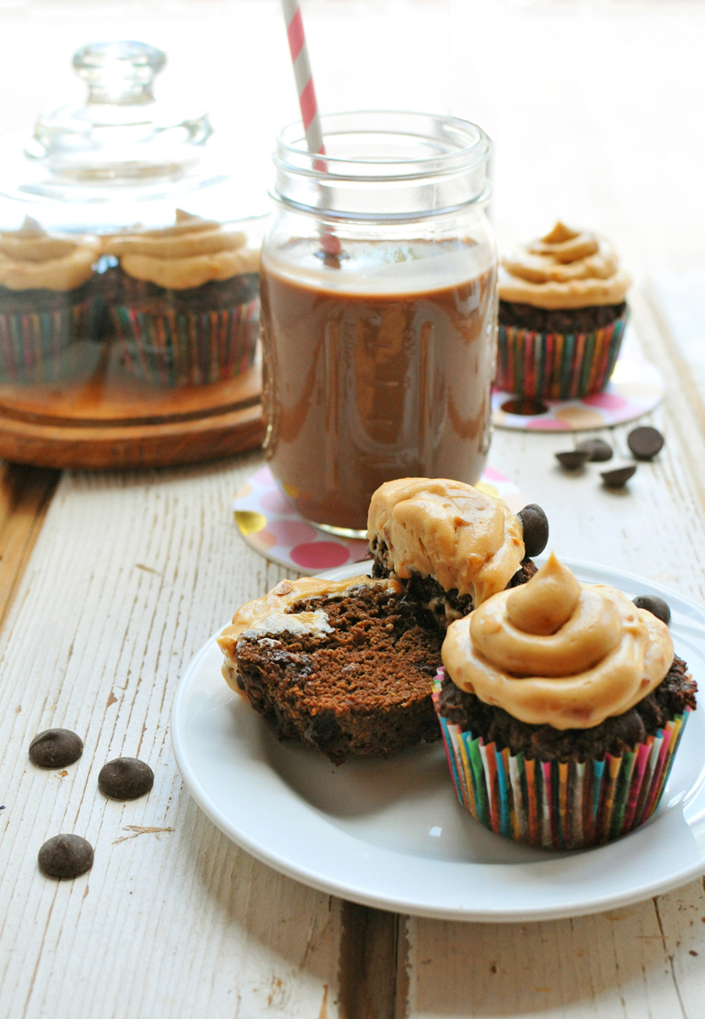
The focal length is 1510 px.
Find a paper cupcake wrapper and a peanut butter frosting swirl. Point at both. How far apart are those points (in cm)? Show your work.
Paper cupcake wrapper: at (559, 786), depth ~ 36.3 cm
Peanut butter frosting swirl: at (559, 651), depth ~ 35.9 cm
Offset across the image ~ 3.3 cm
Depth offset = 36.3 - 35.9 = 0.4 cm
Total distance = sqrt(offset across the image**2 + depth offset**2) = sqrt(3.3**2 + 0.4**2) = 3.3 cm
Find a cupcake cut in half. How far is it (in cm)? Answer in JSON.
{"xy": [362, 641], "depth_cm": 41.6}
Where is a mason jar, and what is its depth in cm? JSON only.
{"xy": [376, 311], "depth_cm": 46.1}
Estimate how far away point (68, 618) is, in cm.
47.5
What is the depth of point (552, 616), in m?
0.363
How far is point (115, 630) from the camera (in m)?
0.469
